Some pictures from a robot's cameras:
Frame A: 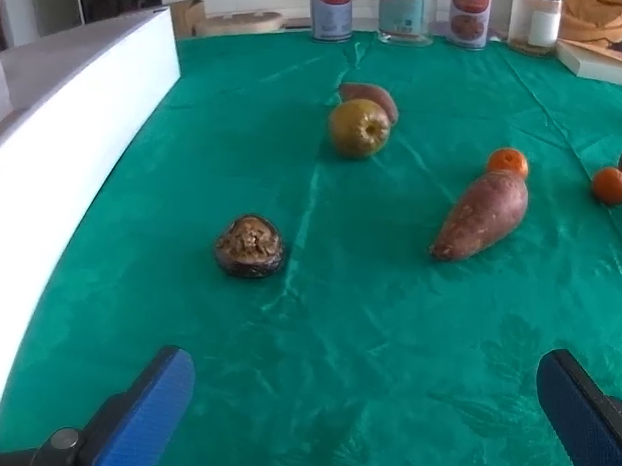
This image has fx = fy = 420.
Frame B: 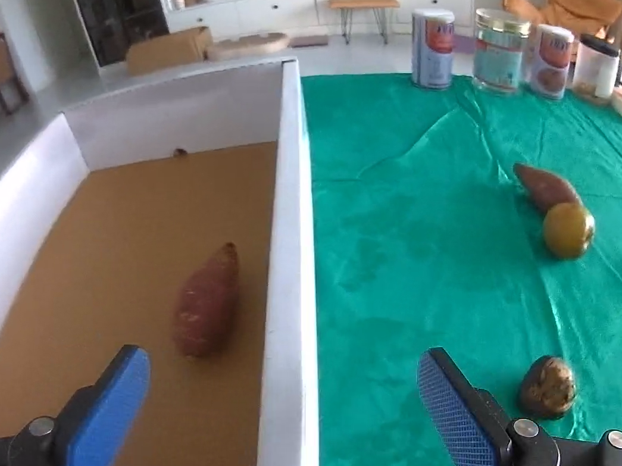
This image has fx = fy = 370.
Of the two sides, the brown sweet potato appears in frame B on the left.
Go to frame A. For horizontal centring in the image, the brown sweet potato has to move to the left.
